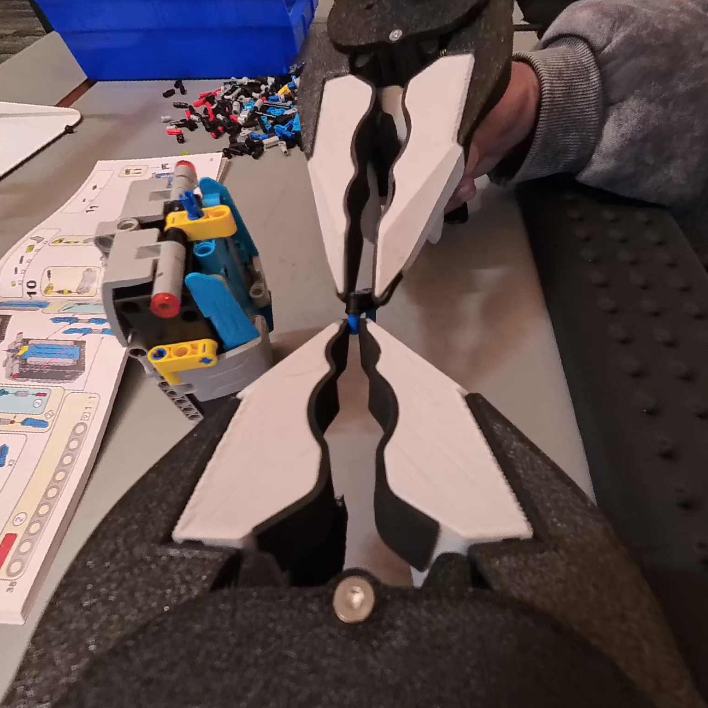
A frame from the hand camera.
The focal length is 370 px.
[request] Tell me the distance from the camera to the blue bin near column 170, row 7.
[reply] 16.5 in
[request] Quick one: depth of the open instruction booklet near column 3, row 443?
[reply] 7.9 in
[request] Of the grey bench near column 468, row 298 and the surface at column 501, row 502, which has the smaller depth?
[reply] the surface at column 501, row 502
[request] Report the depth value at the surface at column 611, row 43.
[reply] 8.7 in
[request] Camera distance of the surface at column 63, row 503?
[reply] 7.3 in
[request] The surface at column 142, row 552 is how far from the camera?
[reply] 2.4 in
[request] Could you work out the distance between the open instruction booklet near column 3, row 443 and the grey bench near column 468, row 298?
[reply] 11.2 in
[request] dist the blue bin near column 170, row 7 to the surface at column 501, row 502?
[reply] 23.1 in
